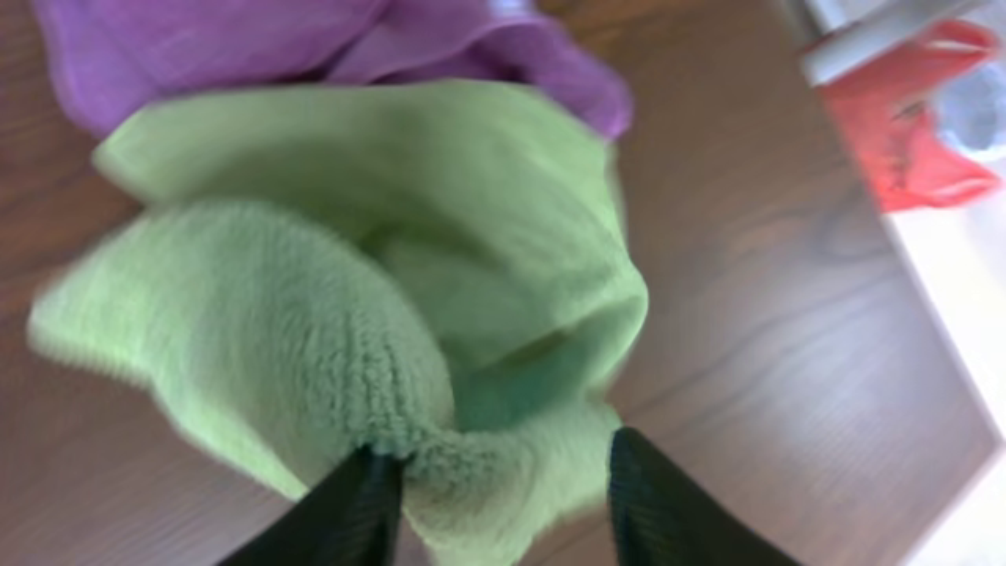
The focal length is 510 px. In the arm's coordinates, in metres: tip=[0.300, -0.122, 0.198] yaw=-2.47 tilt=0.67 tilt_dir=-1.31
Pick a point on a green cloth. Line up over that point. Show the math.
Green cloth: pixel (462, 268)
Where the gripper would land: (391, 403)
Offset right in the image ~ 0.030 m
Offset up in the image ~ 0.072 m
Image right, in the arm's axes = (cos(yaw), sin(yaw)) = (cos(-2.47), sin(-2.47)) = (-0.783, -0.622)
Image up, in the arm's axes = (-sin(yaw), cos(yaw)) = (0.622, -0.783)
Move = offset right * image right + offset up * image up = 0.030 * (-0.783, -0.622) + 0.072 * (0.622, -0.783) = (0.021, -0.075) m
Target = tip + move = (0.300, -0.122) + (0.021, -0.075) = (0.321, -0.197) m
Length of the move = sqrt(0.021**2 + (-0.075)**2) = 0.078 m
Lined up before the move (within 0.02 m)? 0.078 >= 0.02, so no
